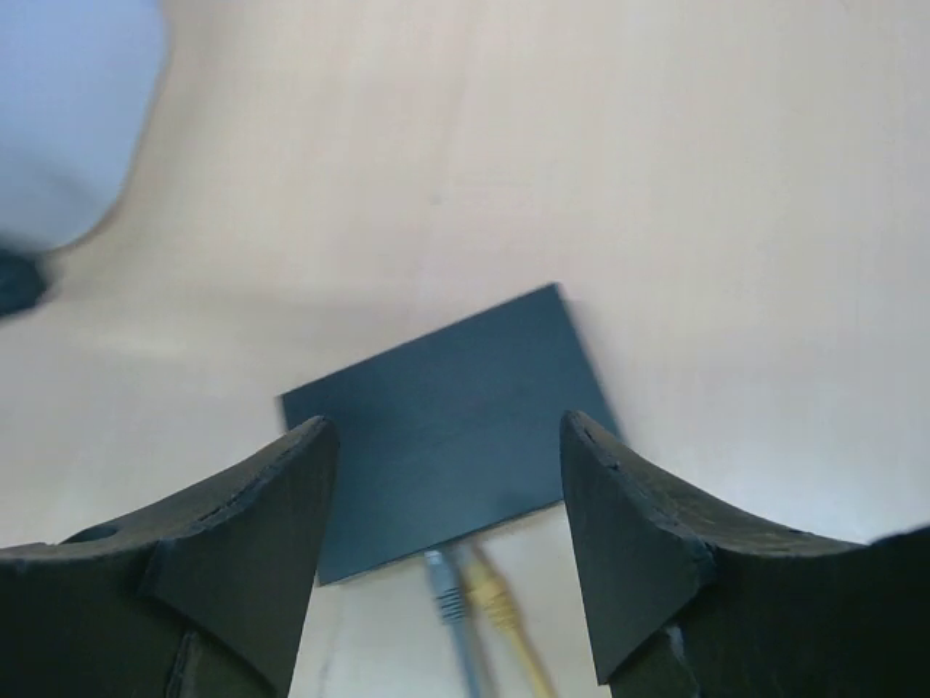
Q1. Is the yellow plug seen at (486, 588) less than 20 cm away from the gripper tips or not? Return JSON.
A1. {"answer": true}

